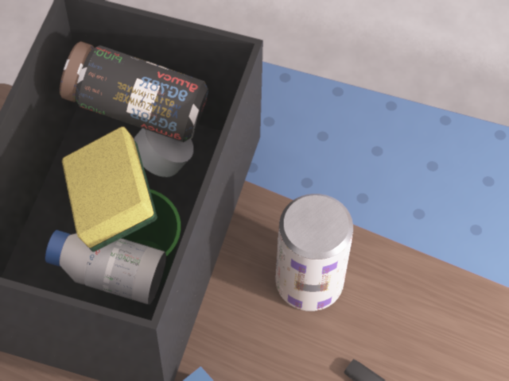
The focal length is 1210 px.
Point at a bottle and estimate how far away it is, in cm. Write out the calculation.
Location: (110, 266)
Edge pixels: (47, 245), (161, 279)
Span in pixels = √((161 - 47)² + (279 - 245)²) = 119 px
Real span ≈ 10.4 cm
Distance from the camera = focal length × real span / span in pixels = 1210 × 10.4 / 119 = 105.7 cm
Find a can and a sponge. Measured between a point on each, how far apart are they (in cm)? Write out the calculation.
Can: pixel (312, 251), depth ≈ 105.6 cm
Sponge: pixel (108, 190), depth ≈ 103.8 cm
Difference in the image plane ≈ 18.5 cm
Depth difference = 105.6 - 103.8 = 1.8 cm
Total distance = √(difference in the image plane² + depth difference²) = √(18.5² + 1.8²) = 18.6 cm
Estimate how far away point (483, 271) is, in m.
1.19
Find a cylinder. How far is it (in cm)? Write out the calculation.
Location: (162, 152)
Edge pixels: (139, 149), (187, 160)
Span in pixels = √((187 - 139)² + (160 - 149)²) = 49 px
Real span ≈ 4.6 cm
Distance from the camera = focal length × real span / span in pixels = 1210 × 4.6 / 49 = 113.6 cm
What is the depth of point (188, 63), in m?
1.17
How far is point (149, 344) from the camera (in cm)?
100.0
